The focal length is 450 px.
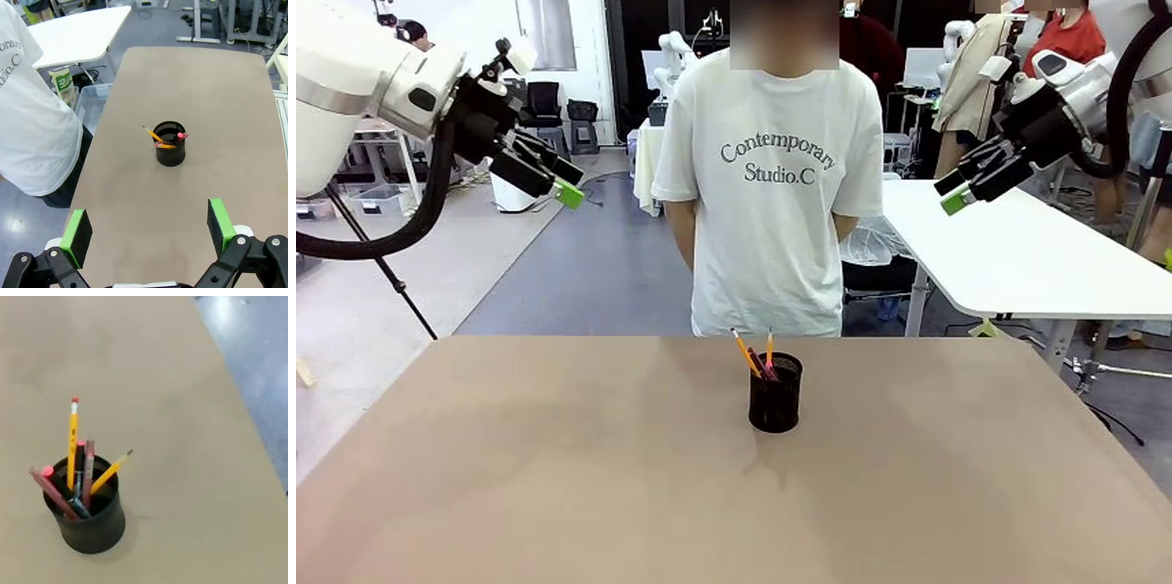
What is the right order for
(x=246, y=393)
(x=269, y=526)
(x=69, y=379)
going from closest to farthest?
(x=269, y=526), (x=69, y=379), (x=246, y=393)

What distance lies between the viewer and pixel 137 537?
54.5 centimetres

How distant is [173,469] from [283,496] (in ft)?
0.494

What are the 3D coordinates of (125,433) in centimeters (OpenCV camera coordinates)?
(-2.5, -1.0, 63.5)

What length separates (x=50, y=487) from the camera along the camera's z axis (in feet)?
1.507

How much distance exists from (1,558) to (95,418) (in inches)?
9.45

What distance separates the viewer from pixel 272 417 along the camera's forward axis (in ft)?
6.003

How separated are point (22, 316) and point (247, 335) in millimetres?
1531

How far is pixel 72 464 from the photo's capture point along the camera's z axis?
0.476m

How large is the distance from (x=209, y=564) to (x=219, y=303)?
1.972 m

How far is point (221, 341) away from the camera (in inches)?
82.74

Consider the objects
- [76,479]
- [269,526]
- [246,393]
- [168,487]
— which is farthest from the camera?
[246,393]

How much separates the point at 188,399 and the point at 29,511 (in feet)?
0.917

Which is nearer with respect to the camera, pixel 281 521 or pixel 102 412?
pixel 281 521

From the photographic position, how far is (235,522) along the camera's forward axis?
1.803 ft

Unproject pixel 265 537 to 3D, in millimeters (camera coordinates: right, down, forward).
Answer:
(150, 119, 536)

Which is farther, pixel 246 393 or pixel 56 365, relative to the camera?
pixel 246 393

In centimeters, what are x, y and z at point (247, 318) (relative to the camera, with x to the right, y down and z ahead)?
(51.8, -61.9, 219.1)

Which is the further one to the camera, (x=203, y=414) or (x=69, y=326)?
(x=69, y=326)

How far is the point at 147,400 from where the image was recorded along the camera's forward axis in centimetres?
66.7

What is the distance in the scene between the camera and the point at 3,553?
53.8 cm

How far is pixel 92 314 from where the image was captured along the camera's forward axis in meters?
0.791

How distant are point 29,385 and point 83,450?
9.97 inches
